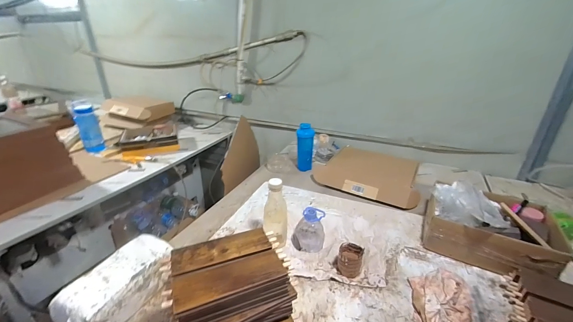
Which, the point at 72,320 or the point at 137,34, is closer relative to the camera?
the point at 72,320

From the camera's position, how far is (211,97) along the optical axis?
6.013ft

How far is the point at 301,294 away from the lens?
685mm

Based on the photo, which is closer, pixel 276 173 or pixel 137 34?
pixel 276 173

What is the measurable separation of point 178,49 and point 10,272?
1.65 meters

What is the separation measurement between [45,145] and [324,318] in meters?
1.30

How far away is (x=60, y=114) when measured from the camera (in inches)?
75.35

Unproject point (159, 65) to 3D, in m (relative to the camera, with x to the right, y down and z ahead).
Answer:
(-1.035, -0.785, 2.165)

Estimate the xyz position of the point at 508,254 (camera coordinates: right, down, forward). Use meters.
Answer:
(0.576, 0.242, 0.686)

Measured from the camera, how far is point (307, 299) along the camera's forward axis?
0.67 metres

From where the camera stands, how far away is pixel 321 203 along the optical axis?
1.06m

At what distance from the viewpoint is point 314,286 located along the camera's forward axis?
27.68 inches

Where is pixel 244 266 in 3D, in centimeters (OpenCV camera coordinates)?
(-7.4, 18.6, 46.7)

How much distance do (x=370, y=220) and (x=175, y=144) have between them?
1.19 metres

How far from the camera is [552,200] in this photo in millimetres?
1010

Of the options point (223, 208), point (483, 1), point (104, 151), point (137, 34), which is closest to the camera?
point (223, 208)

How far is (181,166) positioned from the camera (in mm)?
1546

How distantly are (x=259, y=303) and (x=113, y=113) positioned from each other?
187.7cm

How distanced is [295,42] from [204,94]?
2.437 feet

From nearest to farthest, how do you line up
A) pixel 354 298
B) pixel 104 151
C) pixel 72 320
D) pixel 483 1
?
pixel 72 320, pixel 354 298, pixel 483 1, pixel 104 151

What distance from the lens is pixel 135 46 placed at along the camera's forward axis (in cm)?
210.4

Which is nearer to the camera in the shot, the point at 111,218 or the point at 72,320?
the point at 72,320

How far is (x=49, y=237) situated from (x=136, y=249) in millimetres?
1030
